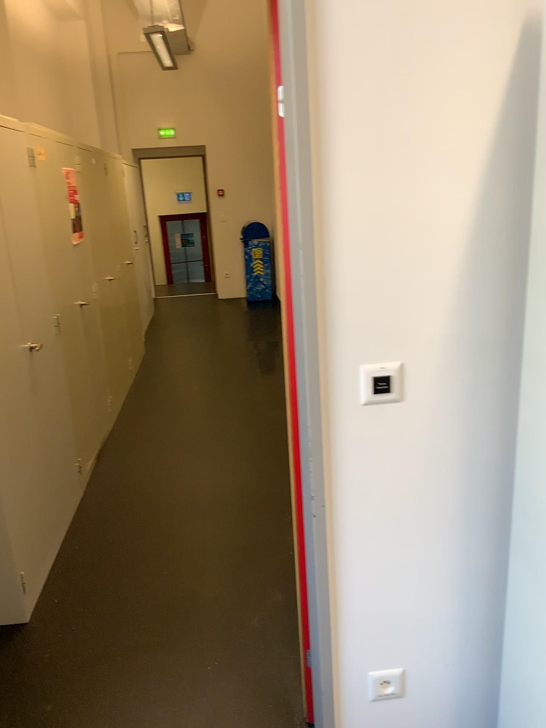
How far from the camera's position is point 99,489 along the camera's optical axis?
10.9ft

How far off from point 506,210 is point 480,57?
29 centimetres

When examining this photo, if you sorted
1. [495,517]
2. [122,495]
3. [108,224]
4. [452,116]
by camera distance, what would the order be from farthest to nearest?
[108,224] → [122,495] → [495,517] → [452,116]

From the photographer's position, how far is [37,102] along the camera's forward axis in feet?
14.5

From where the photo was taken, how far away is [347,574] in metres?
1.43

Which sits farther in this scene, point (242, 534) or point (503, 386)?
point (242, 534)

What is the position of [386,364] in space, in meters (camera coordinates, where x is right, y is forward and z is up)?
(0.25, 1.29, -0.02)

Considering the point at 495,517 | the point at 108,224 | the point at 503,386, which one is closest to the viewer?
the point at 503,386

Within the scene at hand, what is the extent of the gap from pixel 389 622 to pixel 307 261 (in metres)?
0.91

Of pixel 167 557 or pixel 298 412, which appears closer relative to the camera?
pixel 298 412

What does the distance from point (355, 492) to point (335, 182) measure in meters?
0.68

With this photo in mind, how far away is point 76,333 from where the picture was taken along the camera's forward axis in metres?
3.42

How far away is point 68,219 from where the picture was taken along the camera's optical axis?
11.1 ft

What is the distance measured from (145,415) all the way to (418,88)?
11.8ft

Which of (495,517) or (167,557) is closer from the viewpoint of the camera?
(495,517)

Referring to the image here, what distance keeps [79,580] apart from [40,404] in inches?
30.3

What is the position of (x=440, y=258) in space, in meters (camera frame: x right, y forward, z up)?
(0.35, 1.25, 0.20)

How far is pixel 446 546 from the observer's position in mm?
1438

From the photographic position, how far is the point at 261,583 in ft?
8.12

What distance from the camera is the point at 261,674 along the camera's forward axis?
2.02 meters

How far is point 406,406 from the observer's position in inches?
52.2

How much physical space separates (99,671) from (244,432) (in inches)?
81.7

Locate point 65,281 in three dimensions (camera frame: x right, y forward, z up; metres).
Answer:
(-1.10, 3.24, 0.40)
